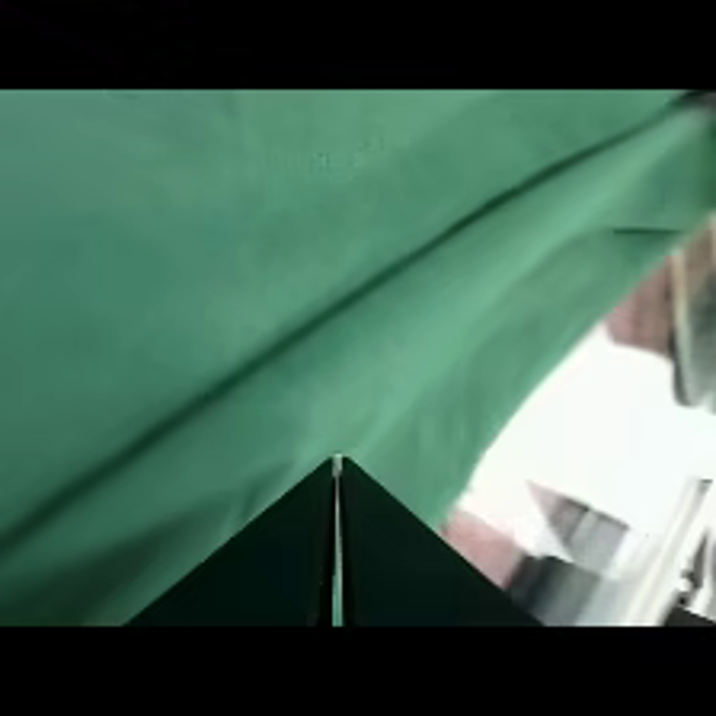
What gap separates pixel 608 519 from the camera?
503 millimetres

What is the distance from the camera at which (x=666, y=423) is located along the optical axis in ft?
1.813

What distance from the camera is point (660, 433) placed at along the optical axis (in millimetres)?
548

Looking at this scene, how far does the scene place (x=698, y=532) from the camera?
2.141ft

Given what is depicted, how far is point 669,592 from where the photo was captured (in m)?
0.603
